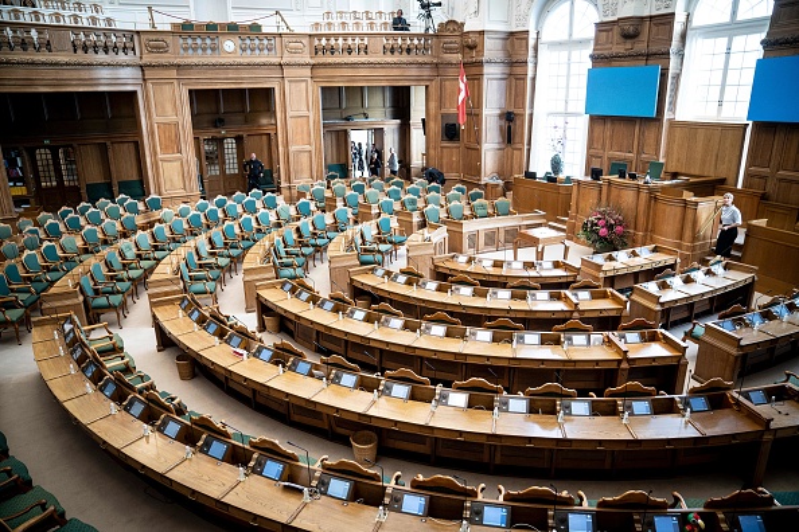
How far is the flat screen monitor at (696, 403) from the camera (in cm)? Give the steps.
Edges: (687, 403), (709, 403)
Actual size ≈ 21.8 cm
Size in pixels = 709 − 687 = 22 px
Focal length ≈ 570 px
Distance = focal length × actual size ÷ size in pixels = 570 × 21.8 ÷ 22 = 564.8 cm
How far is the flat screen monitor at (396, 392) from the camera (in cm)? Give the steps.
Edges: (382, 387), (410, 393)
Actual size ≈ 30.4 cm
Size in pixels = √((410 − 382)² + (393 − 387)²) = 29 px
Distance = focal length × actual size ÷ size in pixels = 570 × 30.4 ÷ 29 = 597.5 cm
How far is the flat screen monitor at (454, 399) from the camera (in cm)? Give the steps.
Edges: (440, 396), (468, 401)
Actual size ≈ 30.0 cm
Size in pixels = √((468 − 440)² + (401 − 396)²) = 28 px
Distance = focal length × actual size ÷ size in pixels = 570 × 30.0 ÷ 28 = 610.7 cm
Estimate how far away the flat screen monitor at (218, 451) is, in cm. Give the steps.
Edges: (206, 449), (224, 457)
Actual size ≈ 18.4 cm
Size in pixels = √((224 − 206)² + (457 − 449)²) = 20 px
Distance = focal length × actual size ÷ size in pixels = 570 × 18.4 ÷ 20 = 524.4 cm
